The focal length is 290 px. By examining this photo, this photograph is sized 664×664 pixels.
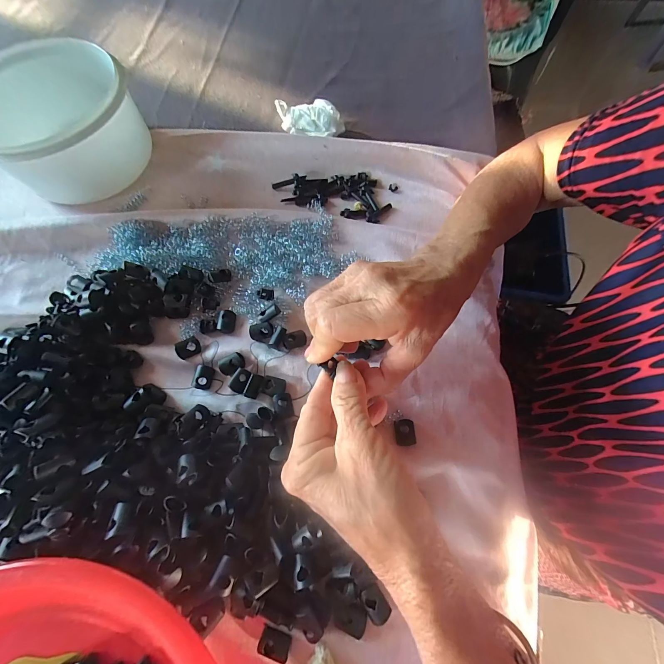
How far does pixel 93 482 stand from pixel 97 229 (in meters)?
0.242

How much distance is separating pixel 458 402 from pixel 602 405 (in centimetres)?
12.7

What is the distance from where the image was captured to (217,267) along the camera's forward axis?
28.9cm

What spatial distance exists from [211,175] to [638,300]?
0.420 meters

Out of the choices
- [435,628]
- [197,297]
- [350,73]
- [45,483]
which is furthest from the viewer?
[350,73]

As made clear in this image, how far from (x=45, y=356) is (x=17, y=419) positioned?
0.047 meters

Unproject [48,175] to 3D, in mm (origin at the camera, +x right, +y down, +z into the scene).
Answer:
(-276, -153, 286)

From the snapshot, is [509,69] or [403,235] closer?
[403,235]

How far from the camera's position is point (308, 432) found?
0.180 m

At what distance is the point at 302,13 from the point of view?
1.781ft

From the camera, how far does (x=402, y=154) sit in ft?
1.049

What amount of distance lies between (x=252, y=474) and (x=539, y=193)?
1.084 ft

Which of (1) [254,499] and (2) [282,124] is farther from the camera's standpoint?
(2) [282,124]

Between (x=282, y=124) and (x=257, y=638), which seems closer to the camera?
(x=257, y=638)

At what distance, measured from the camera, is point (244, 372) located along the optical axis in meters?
0.247

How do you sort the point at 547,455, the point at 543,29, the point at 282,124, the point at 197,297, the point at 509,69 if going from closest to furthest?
the point at 197,297 < the point at 547,455 < the point at 282,124 < the point at 543,29 < the point at 509,69

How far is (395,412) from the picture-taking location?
9.39 inches

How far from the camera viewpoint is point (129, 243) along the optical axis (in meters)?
0.287

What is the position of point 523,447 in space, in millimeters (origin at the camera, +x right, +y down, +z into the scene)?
(221, 134, 339)

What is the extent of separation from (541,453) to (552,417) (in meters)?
0.046

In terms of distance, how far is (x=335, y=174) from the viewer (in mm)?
330

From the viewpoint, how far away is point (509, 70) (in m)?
0.677

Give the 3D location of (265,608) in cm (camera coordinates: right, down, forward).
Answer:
(-4.2, 17.5, 18.5)
